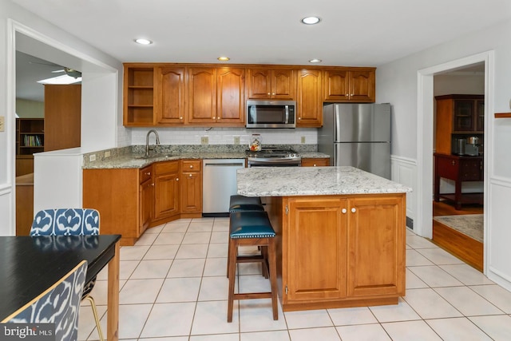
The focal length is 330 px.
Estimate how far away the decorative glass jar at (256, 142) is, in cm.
504.3
